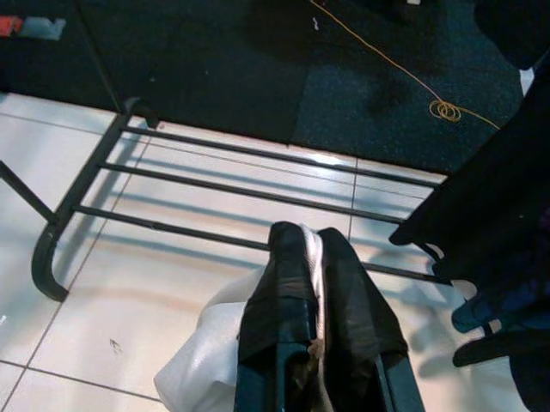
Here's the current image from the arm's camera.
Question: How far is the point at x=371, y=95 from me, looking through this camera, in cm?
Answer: About 102.4 cm.

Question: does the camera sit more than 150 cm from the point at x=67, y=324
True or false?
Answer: False

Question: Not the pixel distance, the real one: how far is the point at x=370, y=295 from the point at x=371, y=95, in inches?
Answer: Around 41.1 in, point to point.

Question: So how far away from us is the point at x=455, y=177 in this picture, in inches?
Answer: The depth is 17.3 in.

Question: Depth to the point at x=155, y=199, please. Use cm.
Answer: The depth is 80.5 cm.

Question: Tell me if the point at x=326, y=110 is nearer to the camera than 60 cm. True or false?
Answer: False

